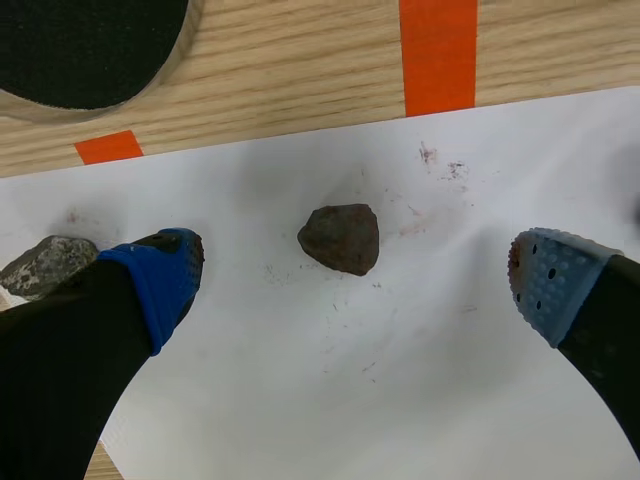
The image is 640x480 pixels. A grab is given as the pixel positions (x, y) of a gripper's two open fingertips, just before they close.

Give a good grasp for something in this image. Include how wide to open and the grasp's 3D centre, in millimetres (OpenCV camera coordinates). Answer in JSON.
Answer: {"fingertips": [[267, 231], [410, 230]], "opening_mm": 47, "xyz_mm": [5, -5, 130]}

